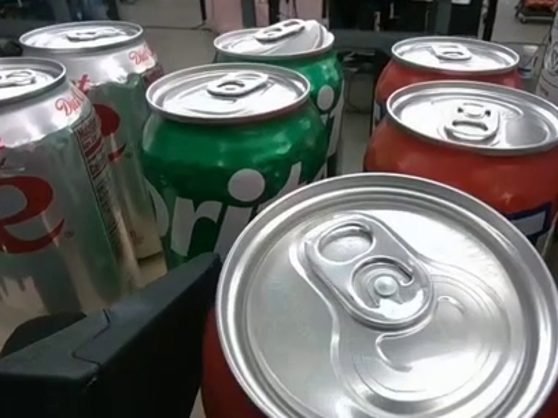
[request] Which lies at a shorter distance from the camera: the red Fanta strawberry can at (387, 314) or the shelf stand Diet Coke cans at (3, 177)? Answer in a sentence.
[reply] The red Fanta strawberry can at (387, 314) and the shelf stand Diet Coke cans at (3, 177) differ in depth, and the closer of them is the red Fanta strawberry can.
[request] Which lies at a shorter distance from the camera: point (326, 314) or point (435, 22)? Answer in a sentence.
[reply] Point (326, 314) and point (435, 22) differ in depth, and the closer of them is point (326, 314).
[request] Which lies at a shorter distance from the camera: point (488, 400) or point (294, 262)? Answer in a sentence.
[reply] Point (488, 400) and point (294, 262) differ in depth, and the closer of them is point (488, 400).
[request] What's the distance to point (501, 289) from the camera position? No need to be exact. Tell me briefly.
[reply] The camera is separated from point (501, 289) by 8 centimetres.
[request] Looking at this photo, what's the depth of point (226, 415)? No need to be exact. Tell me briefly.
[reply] The camera sees point (226, 415) at a depth of 7 centimetres.
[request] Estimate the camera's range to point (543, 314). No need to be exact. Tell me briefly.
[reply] Measured from the camera, point (543, 314) is 7 centimetres away.
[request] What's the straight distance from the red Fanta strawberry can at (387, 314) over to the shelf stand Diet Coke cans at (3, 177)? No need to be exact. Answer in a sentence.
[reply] The shelf stand Diet Coke cans at (3, 177) lies at a distance from the red Fanta strawberry can at (387, 314) of about 14 centimetres.
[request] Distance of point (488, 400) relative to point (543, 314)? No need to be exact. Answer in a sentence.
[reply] Measured point to point, point (543, 314) and point (488, 400) are 2 centimetres apart.
